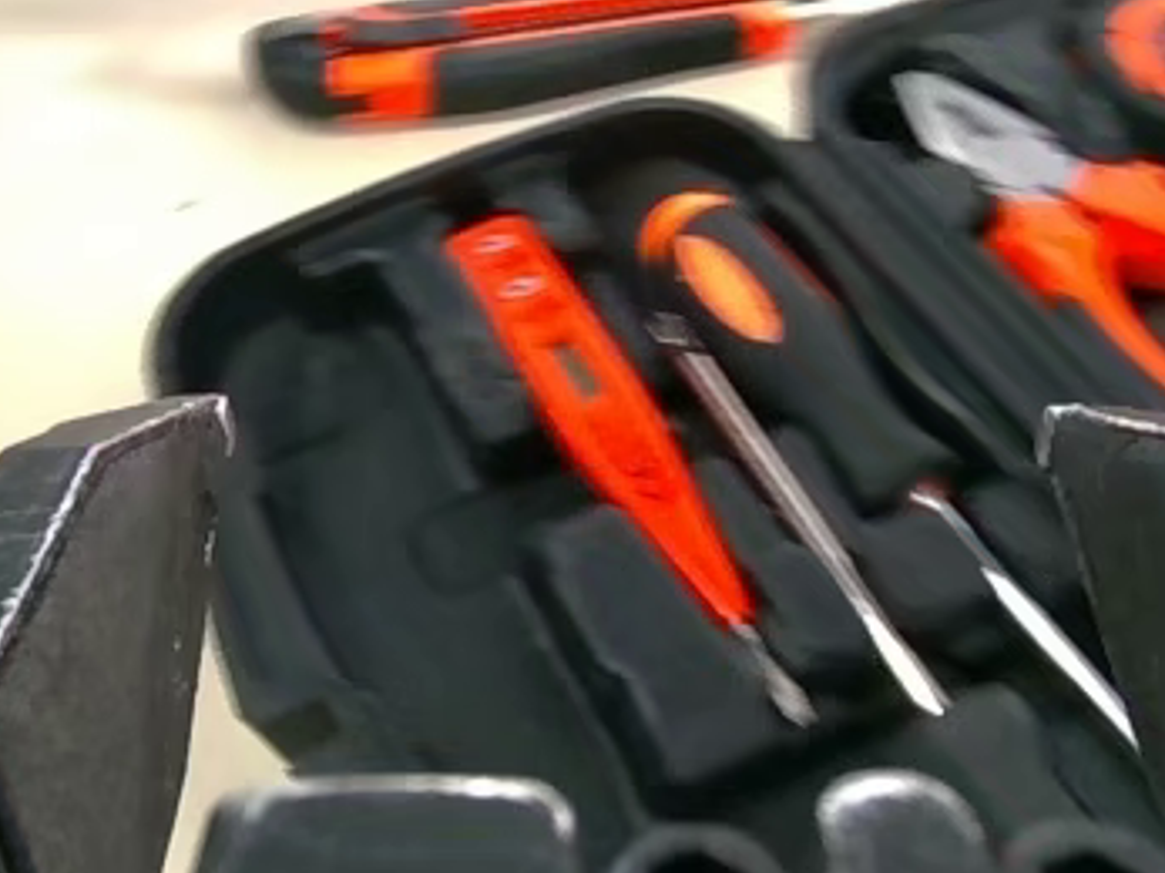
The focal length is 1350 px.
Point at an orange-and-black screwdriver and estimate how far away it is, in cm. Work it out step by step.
Pixel: (451, 55)
Endpoints: (259, 77), (806, 19)
Apparent size = √((806 − 259)² + (77 − 19)²) = 550 px
Actual size ≈ 14.3 cm
Depth = focal length × actual size ÷ apparent size = 1350 × 14.3 ÷ 550 = 35.1 cm
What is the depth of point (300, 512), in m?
0.249
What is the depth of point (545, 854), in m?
0.048
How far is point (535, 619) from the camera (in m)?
0.234
